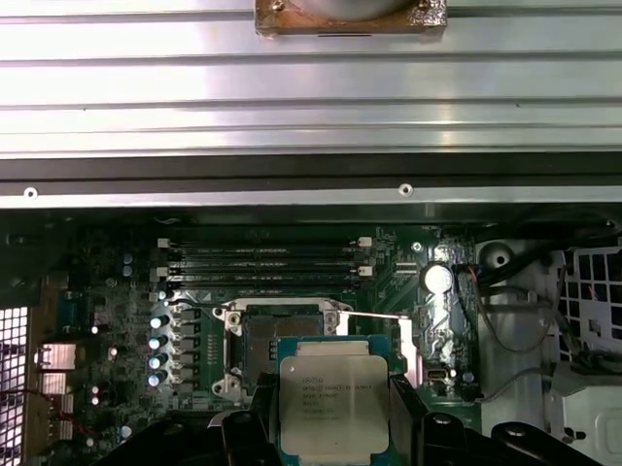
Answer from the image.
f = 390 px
Input: does the camera sit more than 300 millimeters from the cpu at 332,393
Output: No.
Input: Distance between the cpu at 332,393 and the spot at 504,19 please
[mm]
Output: 334 millimeters.
Input: quick q: the thin lever at 374,315 under 400 millimeters from the cam?
Output: Yes.
Input: Checking: how far is the spot at 49,80 from my camera right now in mm?
Output: 322 millimeters.
Input: What's the straight distance from the spot at 307,193 over to the spot at 215,360 in mm?
Output: 190 millimeters.
